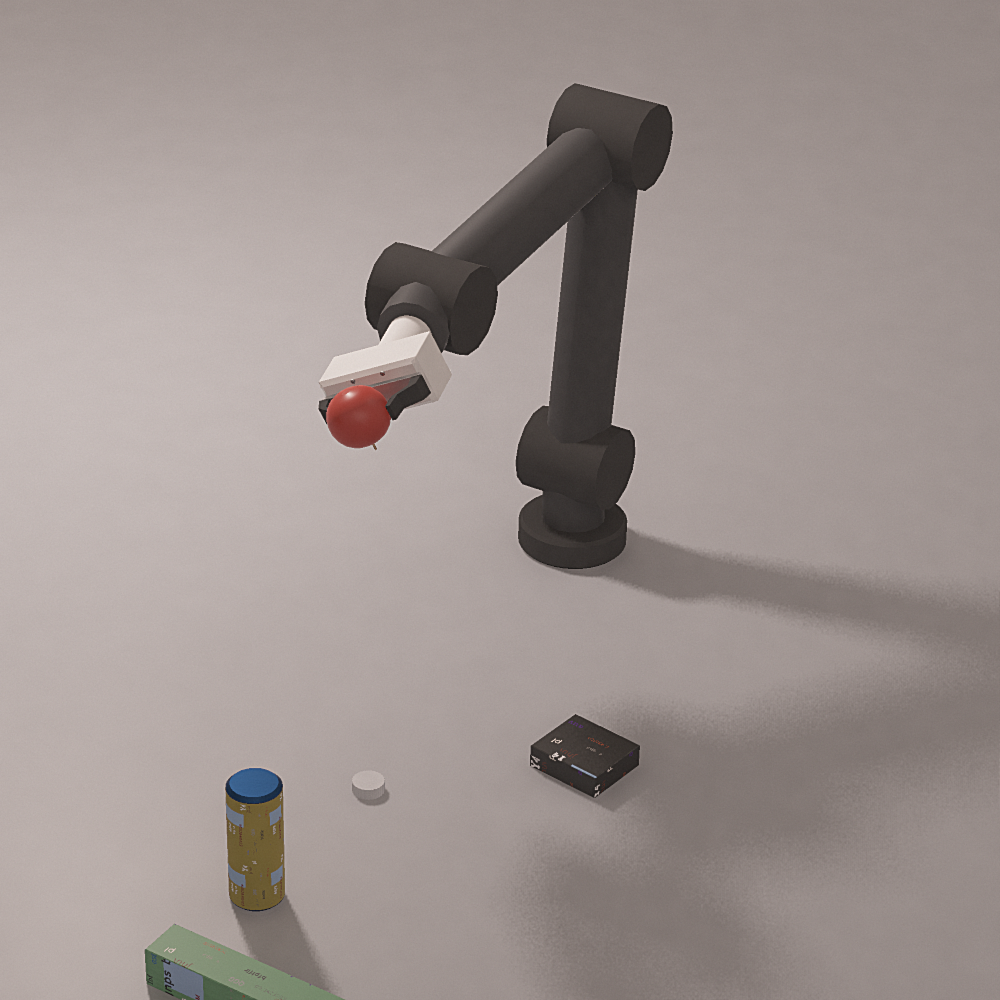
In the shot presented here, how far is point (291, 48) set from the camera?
4434mm

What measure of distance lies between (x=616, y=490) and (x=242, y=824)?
74.9cm

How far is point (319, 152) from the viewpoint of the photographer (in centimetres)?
408.0

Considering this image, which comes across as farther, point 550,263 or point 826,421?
point 550,263

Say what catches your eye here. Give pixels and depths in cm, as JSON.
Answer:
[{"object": "box", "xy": [584, 755], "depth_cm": 275.0}, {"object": "cap", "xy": [368, 785], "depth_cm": 272.2}]

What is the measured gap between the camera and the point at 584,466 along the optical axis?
3035mm

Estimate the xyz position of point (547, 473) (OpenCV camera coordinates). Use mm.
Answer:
(53, -30, 3061)

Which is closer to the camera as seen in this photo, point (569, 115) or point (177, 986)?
point (177, 986)

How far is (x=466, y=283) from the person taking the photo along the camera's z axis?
2760 mm

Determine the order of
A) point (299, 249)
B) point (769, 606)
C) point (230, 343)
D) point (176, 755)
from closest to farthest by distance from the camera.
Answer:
point (176, 755), point (769, 606), point (230, 343), point (299, 249)

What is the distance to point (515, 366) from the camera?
11.529 feet

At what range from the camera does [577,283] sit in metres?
2.971

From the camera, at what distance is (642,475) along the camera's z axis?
10.773 feet

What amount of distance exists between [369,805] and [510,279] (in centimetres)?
119.0

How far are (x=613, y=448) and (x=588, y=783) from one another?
1.536ft

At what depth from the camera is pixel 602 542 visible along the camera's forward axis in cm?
308.9

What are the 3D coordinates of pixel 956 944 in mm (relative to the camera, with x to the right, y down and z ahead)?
(426, 415, 2553)

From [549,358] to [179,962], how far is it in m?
1.293
